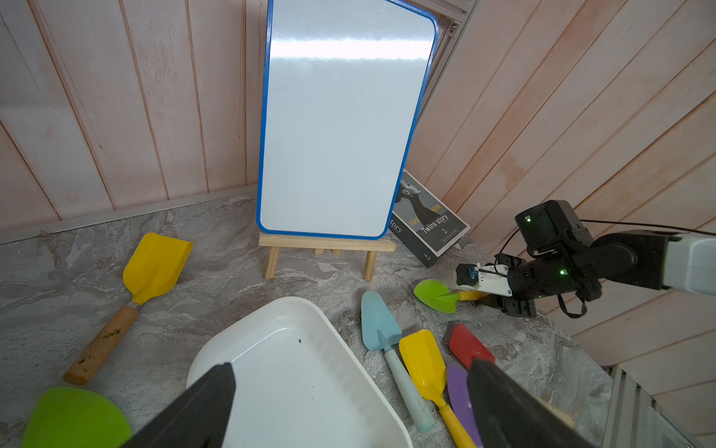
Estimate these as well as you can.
Could you estimate how far the spot at pixel 458,224 is from the camera?
(1) 60.8 centimeters
(2) 29.1 centimeters
Answer: 1
Which of the spot at pixel 269,98 and the spot at pixel 243,50 is at the greater distance from the camera?
(1) the spot at pixel 269,98
(2) the spot at pixel 243,50
Answer: 2
Check which of the spot at pixel 101,84 and the spot at pixel 258,100 is farther from the camera.
(1) the spot at pixel 101,84
(2) the spot at pixel 258,100
Answer: 2
Calculate the distance from the spot at pixel 243,50 to the spot at pixel 101,84.
(1) 11.2 centimeters
(2) 18.7 centimeters
Answer: 2
dist the spot at pixel 358,307 to the spot at pixel 258,100?
(1) 22.4 centimeters
(2) 38.8 centimeters
Answer: 2
Is the spot at pixel 358,307 nearer than 20 centimeters to the camera or not?
(1) Yes
(2) No
Answer: 2
Find the distance between the spot at pixel 111,295 and the camera.
(1) 110.1 centimeters
(2) 32.8 centimeters
(3) 60.0 centimeters
Answer: 2
